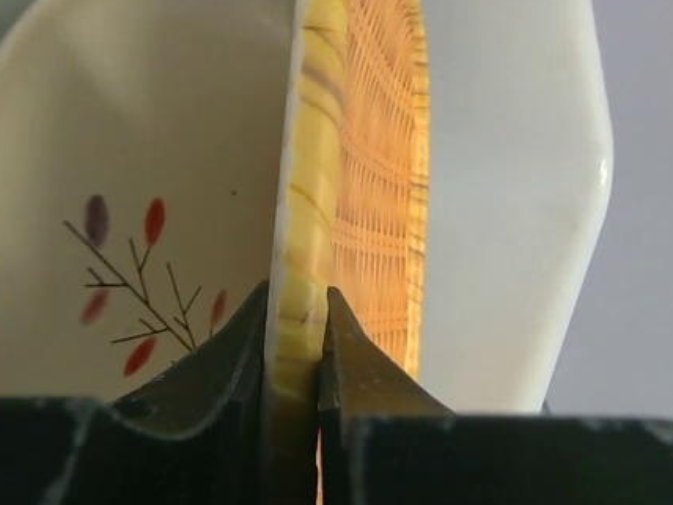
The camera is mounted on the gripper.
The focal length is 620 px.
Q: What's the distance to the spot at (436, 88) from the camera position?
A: around 13.6 in
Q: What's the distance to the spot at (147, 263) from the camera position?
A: around 7.7 in
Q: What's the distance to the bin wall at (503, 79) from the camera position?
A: around 12.8 in
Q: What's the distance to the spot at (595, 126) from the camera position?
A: around 12.9 in
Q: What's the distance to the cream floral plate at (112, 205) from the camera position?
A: around 7.3 in
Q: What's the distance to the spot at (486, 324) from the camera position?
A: around 12.2 in
